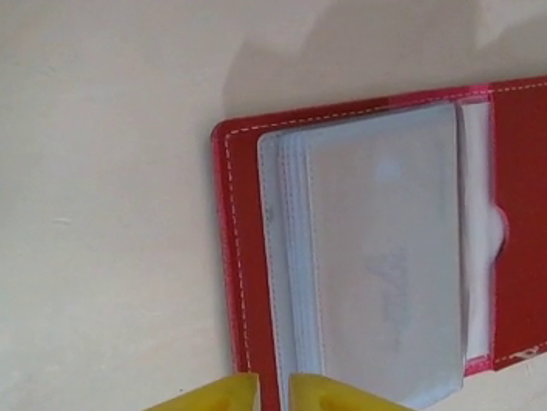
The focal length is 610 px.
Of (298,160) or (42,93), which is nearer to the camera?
(42,93)

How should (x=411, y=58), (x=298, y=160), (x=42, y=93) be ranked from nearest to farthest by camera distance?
(x=42, y=93), (x=298, y=160), (x=411, y=58)

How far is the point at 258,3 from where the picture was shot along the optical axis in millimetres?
157

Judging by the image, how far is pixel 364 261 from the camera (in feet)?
0.572

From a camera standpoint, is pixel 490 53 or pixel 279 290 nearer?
pixel 279 290

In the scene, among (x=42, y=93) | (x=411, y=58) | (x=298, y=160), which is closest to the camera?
(x=42, y=93)

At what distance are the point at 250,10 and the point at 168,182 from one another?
1.95 inches

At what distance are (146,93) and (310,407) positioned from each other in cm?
9.3

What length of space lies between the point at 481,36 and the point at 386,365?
0.110m

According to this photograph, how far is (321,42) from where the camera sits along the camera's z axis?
0.169 metres

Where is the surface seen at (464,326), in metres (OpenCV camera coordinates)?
(0.063, 0.040, 0.205)

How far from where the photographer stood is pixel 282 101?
0.166 metres

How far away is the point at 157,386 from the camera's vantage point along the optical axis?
16.3cm

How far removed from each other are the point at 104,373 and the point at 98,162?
0.053 m

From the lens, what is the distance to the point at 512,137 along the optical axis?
205 millimetres

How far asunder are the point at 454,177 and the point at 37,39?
0.406 feet

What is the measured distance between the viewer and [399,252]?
0.590 ft

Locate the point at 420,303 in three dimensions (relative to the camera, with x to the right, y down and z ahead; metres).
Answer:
(0.045, 0.030, 0.188)

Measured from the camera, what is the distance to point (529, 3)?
20.7 cm

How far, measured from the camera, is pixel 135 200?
0.150m

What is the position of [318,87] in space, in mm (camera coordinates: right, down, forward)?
(13, -33, 171)

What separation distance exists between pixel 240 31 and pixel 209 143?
0.099ft

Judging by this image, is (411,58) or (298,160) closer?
(298,160)
